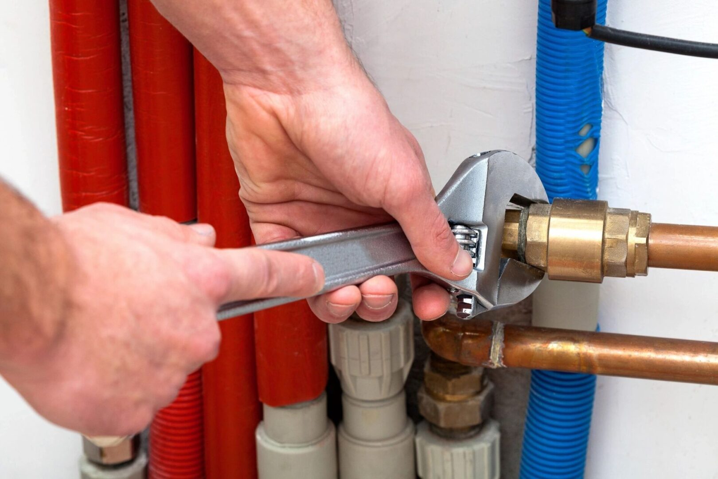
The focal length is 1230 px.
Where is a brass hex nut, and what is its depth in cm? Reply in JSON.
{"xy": [457, 409], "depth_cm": 70.8}
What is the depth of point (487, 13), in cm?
65.6
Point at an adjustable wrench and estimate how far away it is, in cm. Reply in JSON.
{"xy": [467, 222], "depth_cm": 57.3}
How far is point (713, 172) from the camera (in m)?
0.645
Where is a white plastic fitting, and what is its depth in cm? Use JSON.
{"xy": [373, 354], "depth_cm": 70.3}
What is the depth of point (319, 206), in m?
0.623
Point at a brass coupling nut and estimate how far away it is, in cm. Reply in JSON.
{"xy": [583, 241], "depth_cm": 57.3}
